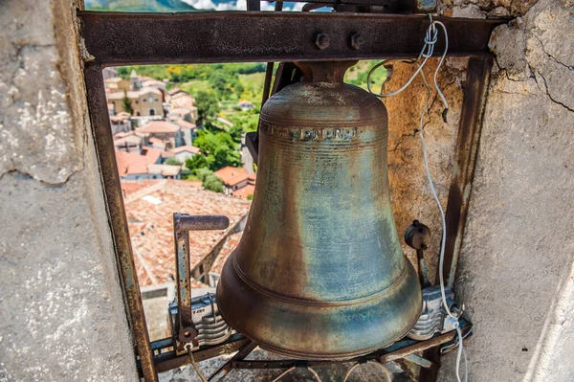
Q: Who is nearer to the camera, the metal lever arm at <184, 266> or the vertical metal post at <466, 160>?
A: The metal lever arm
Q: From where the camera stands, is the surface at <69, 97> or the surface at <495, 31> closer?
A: The surface at <69, 97>
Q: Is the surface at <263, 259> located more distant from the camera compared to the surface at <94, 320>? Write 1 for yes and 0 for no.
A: 1
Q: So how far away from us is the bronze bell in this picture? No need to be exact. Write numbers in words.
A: One hundred twenty centimetres
